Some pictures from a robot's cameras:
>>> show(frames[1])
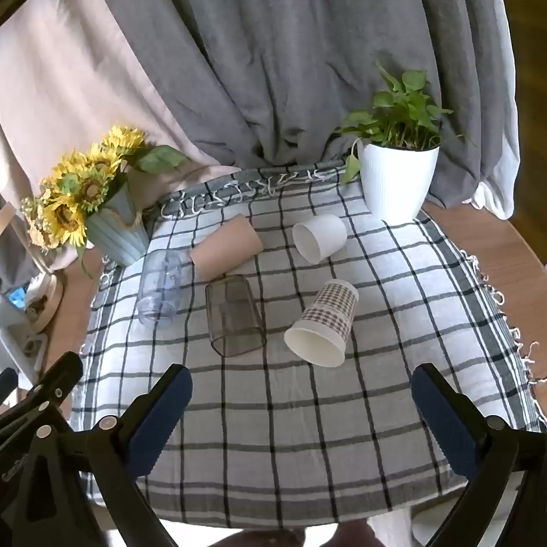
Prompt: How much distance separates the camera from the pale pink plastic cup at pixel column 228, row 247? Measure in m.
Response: around 0.403 m

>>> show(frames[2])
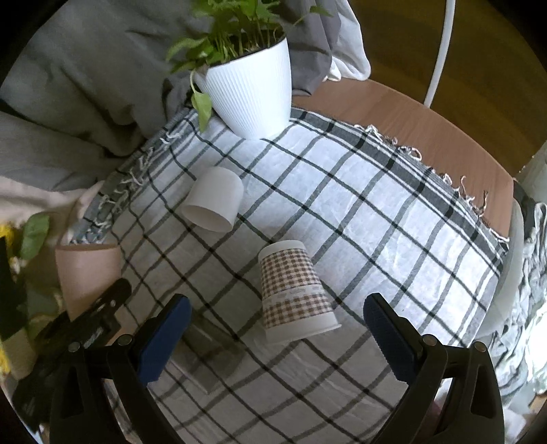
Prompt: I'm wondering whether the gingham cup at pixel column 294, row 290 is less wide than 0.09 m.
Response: yes

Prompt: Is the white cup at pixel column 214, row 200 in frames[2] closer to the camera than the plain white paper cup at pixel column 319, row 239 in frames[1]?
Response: yes

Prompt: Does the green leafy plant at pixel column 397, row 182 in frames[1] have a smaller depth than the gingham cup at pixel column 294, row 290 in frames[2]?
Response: no

